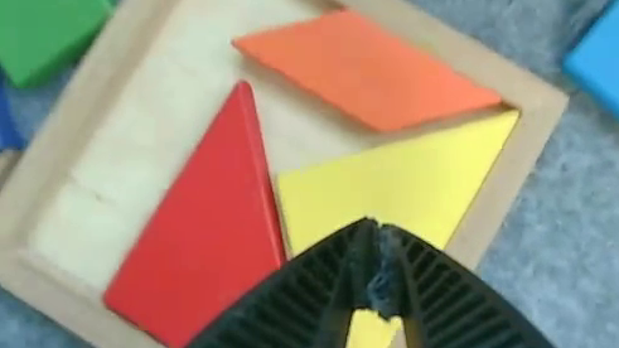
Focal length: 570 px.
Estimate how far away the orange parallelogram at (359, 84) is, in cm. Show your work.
Real span ≈ 2.9 cm
Edge pixels: (344, 113), (389, 33)
Span in pixels = √((389 - 344)² + (113 - 33)²) = 92 px
Distance = focal length · real span / span in pixels = 570 · 2.9 / 92 = 18.0 cm
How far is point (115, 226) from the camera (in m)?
0.175
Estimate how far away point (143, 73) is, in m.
0.183
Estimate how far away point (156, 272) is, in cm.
16.9
